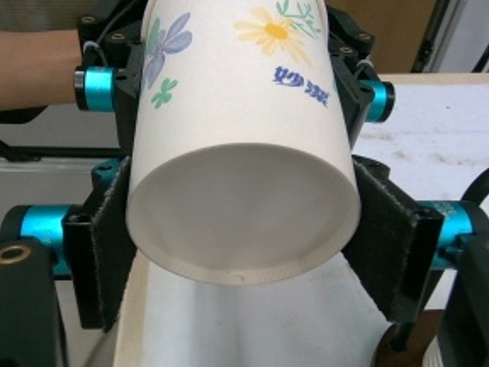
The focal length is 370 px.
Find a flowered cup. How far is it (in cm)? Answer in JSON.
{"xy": [243, 206], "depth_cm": 8.0}
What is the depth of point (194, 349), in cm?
21.1
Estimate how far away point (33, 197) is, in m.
1.273
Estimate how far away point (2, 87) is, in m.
0.314
